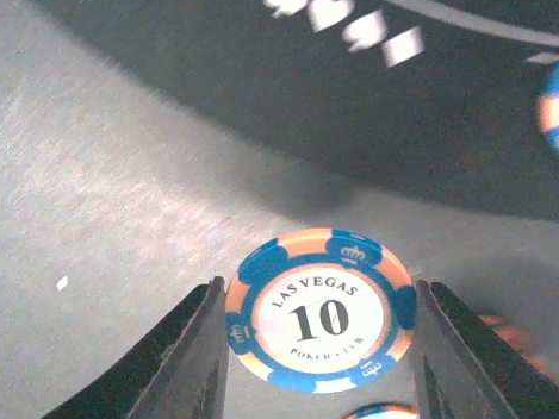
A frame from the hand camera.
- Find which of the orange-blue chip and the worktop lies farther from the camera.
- the worktop
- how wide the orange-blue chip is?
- 3.1 cm
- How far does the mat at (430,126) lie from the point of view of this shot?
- 12.8 cm
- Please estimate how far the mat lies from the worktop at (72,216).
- 10.5 cm
